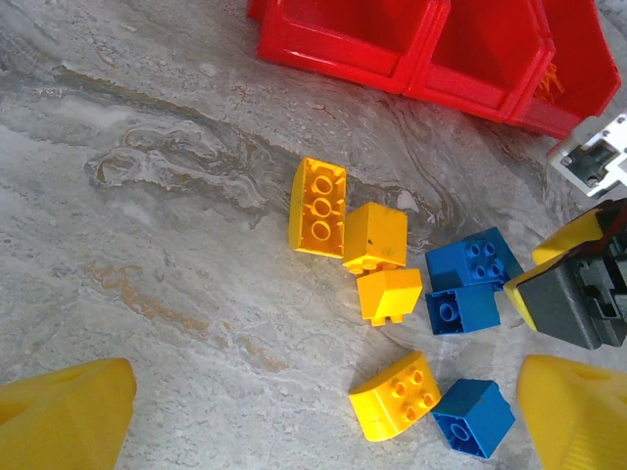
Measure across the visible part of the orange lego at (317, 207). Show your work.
True size ~ 3.5 cm
Opposite edges: (291, 206), (344, 208)
Size in the image = sqrt((344 - 291)**2 + (208 - 206)**2) = 53 px
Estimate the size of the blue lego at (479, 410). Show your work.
True size ~ 5.2 cm
Opposite edges: (451, 445), (498, 388)
Size in the image = sqrt((498 - 451)**2 + (445 - 388)**2) = 74 px
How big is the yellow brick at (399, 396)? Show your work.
True size ~ 5.7 cm
Opposite edges: (360, 422), (431, 376)
Size in the image = sqrt((431 - 360)**2 + (422 - 376)**2) = 85 px
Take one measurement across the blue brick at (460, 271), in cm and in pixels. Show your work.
True size ~ 7.0 cm
Opposite edges: (431, 283), (511, 252)
Size in the image = sqrt((511 - 431)**2 + (283 - 252)**2) = 86 px
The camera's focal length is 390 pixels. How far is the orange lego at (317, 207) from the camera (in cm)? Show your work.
Depth = focal length * true size / size in the image = 390 * 3.5 / 53 = 25.8 cm
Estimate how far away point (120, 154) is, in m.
0.224
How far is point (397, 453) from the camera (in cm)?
25.0
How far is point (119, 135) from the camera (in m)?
0.226
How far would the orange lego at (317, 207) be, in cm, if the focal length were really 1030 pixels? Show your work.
Depth = focal length * true size / size in the image = 1030 * 3.5 / 53 = 68.0 cm
